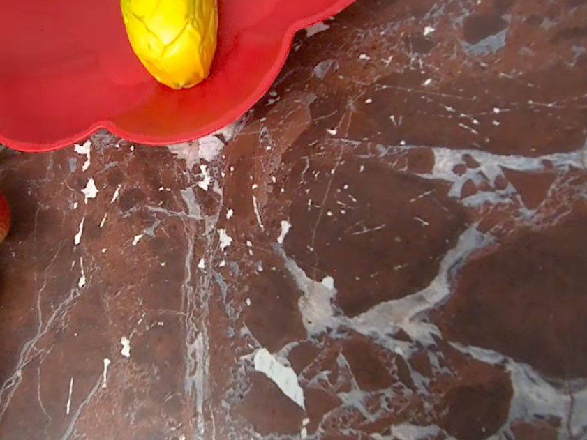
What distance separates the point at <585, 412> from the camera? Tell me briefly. Somewhere near 18.9 cm.
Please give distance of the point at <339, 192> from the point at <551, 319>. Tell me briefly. Approximately 8.9 cm.
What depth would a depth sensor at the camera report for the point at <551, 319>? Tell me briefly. About 19.8 cm.
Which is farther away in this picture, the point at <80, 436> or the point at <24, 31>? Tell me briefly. The point at <24, 31>, I'd say.
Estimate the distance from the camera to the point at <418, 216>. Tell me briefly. The camera is 21.3 cm from the point at <418, 216>.
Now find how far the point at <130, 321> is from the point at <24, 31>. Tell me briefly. That's roughly 17.1 cm.
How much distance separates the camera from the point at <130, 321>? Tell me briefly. Looks like 22.0 cm.
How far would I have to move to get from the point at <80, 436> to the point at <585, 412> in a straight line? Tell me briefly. They're about 20.2 cm apart.
